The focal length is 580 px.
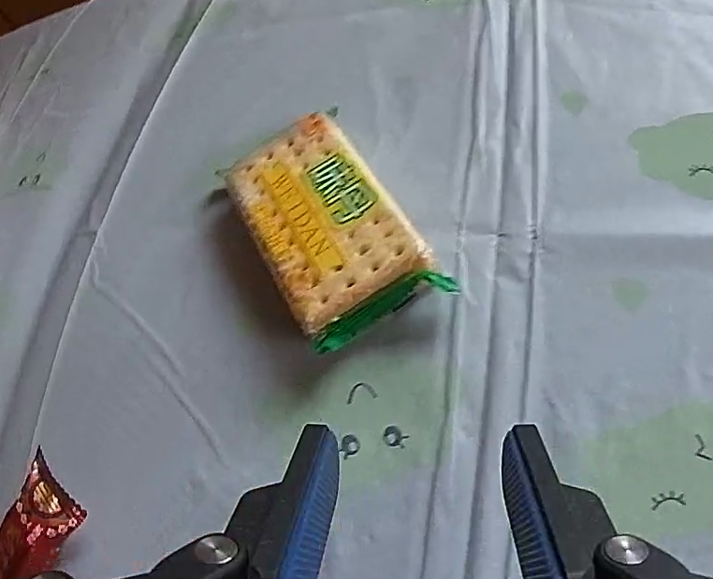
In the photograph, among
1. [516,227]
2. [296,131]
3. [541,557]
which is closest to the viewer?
[541,557]

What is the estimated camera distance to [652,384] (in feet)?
0.524

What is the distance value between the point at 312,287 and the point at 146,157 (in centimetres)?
14.3

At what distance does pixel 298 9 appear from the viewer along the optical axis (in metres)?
0.297

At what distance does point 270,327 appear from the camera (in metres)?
0.208

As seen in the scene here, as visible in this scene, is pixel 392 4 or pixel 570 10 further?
pixel 392 4

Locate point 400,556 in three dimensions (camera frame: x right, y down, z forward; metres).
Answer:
(0.012, 0.080, 0.160)

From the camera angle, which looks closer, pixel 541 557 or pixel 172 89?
pixel 541 557

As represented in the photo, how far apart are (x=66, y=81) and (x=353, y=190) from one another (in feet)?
0.912

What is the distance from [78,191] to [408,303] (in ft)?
0.665

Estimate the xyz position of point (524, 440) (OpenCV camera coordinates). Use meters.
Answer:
(0.032, 0.029, 0.104)

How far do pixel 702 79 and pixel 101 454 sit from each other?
29.2 cm

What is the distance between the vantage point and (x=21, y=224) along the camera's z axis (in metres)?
0.292

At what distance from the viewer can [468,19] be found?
0.832 ft

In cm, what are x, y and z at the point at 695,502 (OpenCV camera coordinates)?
(9.8, 6.4, 13.9)

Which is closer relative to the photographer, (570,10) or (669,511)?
(669,511)

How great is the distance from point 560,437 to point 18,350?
0.246 m

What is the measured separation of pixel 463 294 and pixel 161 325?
120mm

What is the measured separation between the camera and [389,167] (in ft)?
0.742

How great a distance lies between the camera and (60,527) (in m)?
0.176

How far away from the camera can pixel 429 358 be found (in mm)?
186

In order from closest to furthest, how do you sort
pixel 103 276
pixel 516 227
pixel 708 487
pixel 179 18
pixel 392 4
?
pixel 708 487
pixel 516 227
pixel 103 276
pixel 392 4
pixel 179 18

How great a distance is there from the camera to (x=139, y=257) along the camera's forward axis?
0.244m
